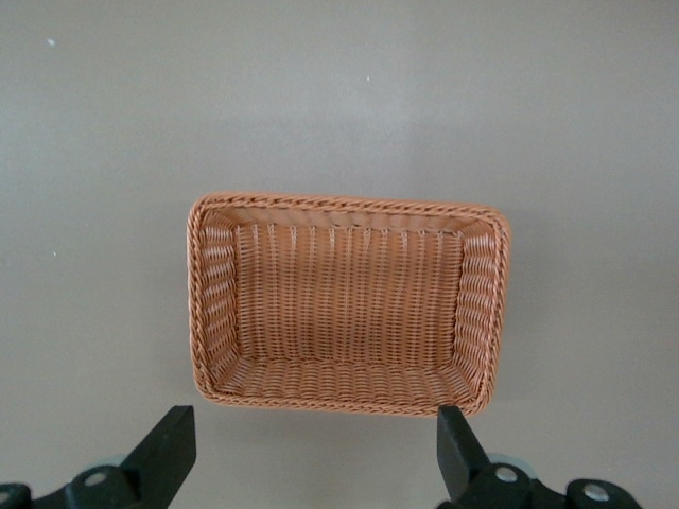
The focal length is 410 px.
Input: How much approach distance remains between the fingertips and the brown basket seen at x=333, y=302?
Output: Approx. 13.5 in.
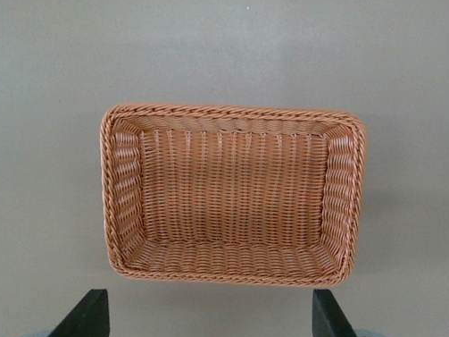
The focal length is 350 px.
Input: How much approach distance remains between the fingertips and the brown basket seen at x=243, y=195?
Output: Approx. 14.1 in.
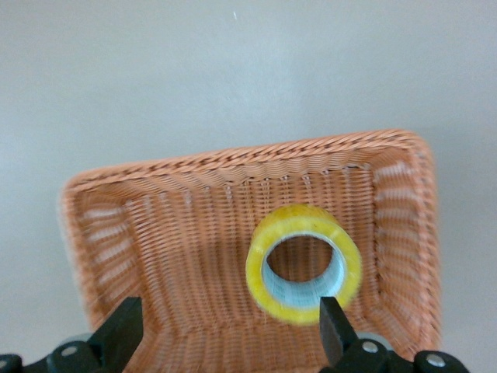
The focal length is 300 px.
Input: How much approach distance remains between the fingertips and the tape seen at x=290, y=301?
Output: Approx. 5.5 in.
